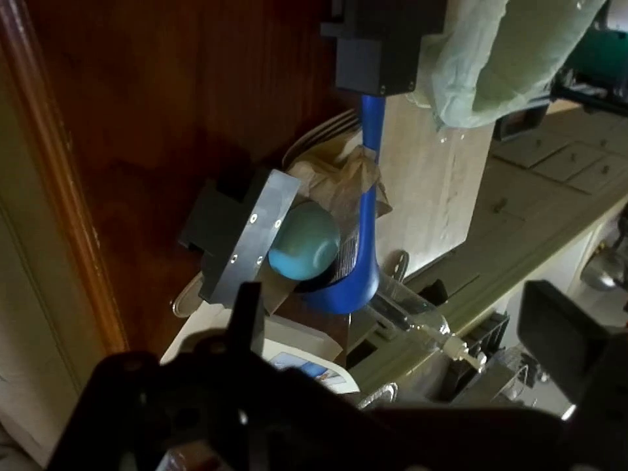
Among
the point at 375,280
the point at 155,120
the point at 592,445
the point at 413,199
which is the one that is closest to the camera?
the point at 592,445

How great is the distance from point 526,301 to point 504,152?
8.075ft

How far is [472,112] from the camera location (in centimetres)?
45.3

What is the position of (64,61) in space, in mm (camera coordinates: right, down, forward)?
(-125, -87, 238)

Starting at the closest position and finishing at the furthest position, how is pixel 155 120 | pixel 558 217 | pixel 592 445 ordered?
pixel 592 445 < pixel 155 120 < pixel 558 217

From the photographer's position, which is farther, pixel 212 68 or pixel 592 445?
pixel 212 68

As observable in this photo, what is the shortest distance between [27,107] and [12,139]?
38.2cm

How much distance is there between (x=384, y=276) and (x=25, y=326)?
0.541m

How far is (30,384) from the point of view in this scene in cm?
71.0

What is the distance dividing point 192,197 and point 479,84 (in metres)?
0.313

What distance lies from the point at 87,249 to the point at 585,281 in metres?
2.453

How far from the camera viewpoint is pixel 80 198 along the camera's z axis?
0.926 feet

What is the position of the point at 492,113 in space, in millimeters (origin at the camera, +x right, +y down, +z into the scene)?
(173, -119, 471)

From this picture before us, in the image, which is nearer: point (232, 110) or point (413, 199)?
point (232, 110)

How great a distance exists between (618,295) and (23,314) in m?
2.484

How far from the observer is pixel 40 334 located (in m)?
0.684

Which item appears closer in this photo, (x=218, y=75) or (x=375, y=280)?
(x=218, y=75)

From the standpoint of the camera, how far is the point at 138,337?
0.362 metres

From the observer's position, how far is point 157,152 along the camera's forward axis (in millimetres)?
300

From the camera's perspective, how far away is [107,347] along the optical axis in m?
0.359

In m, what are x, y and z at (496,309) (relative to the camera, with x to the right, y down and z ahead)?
(0.575, 0.233, 1.526)

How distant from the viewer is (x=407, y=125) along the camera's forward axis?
28.62 inches

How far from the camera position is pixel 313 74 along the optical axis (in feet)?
1.168
